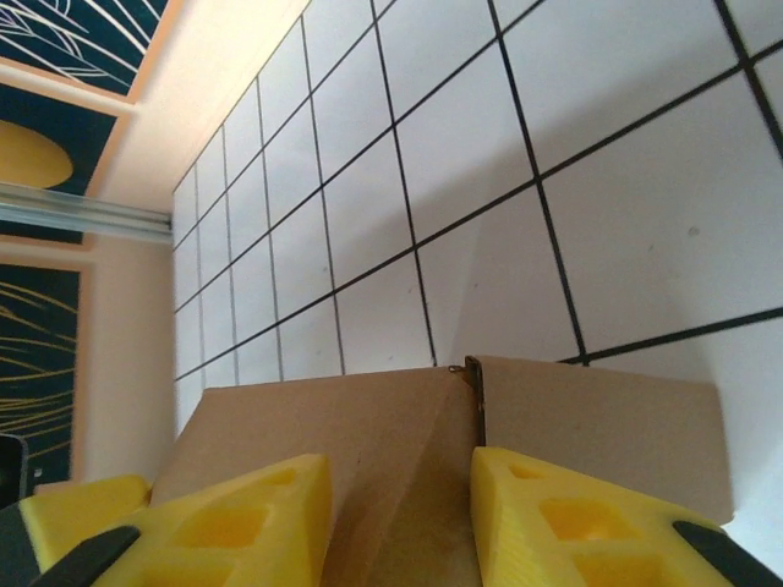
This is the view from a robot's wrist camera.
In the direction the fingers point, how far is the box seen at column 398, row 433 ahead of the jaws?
approximately 0.9cm
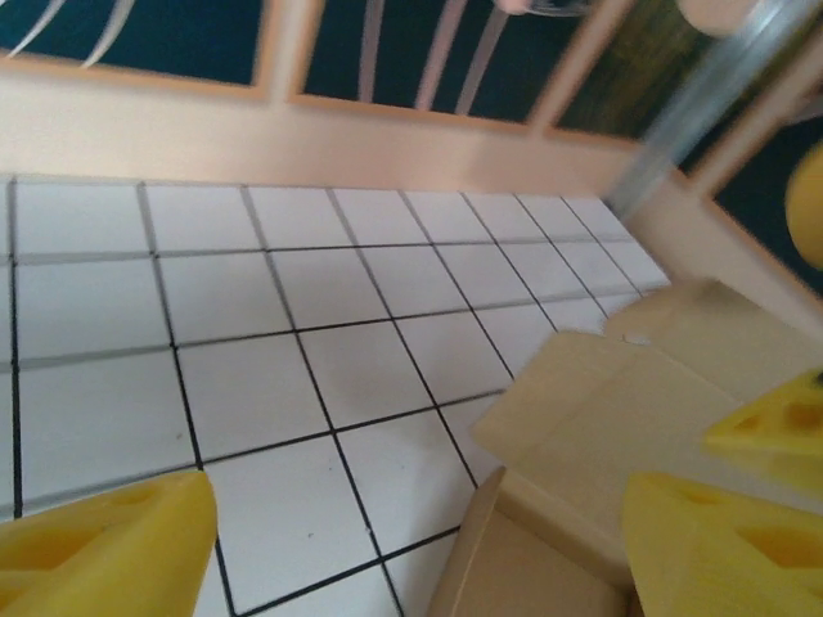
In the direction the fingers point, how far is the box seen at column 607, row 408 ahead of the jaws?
approximately 16.5cm
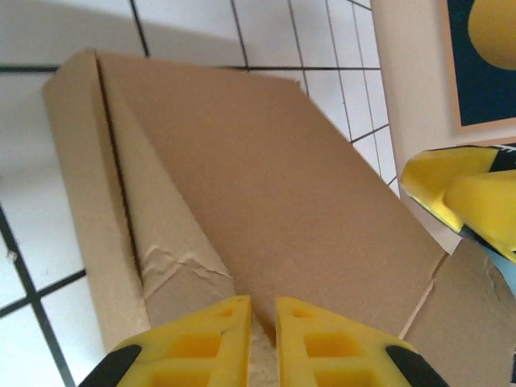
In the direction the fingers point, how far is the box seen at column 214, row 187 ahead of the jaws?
approximately 3.9cm
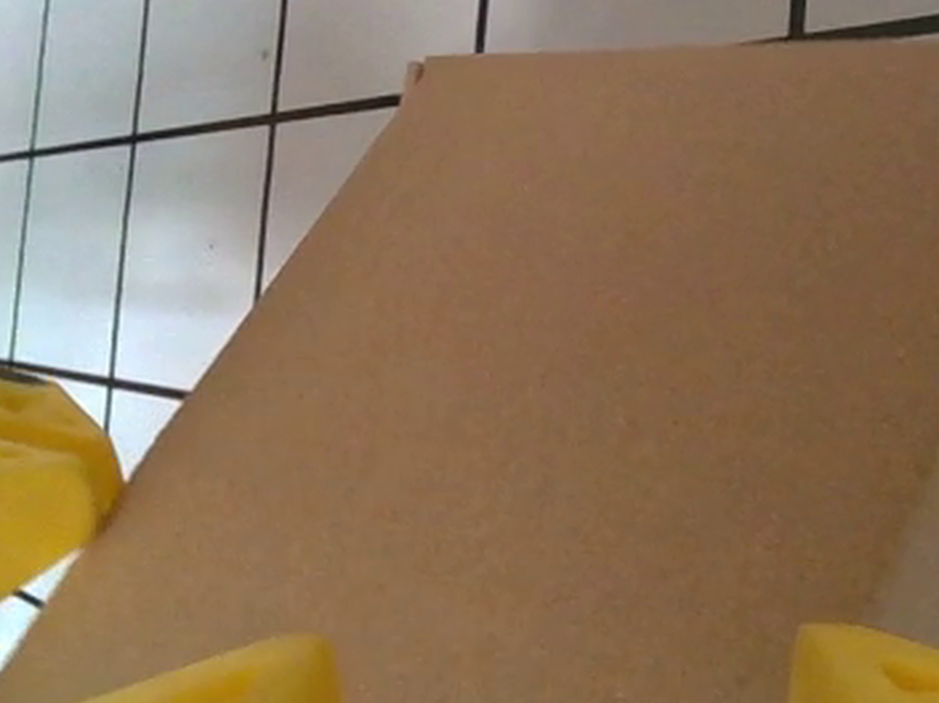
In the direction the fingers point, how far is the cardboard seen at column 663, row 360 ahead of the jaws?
approximately 6.3cm
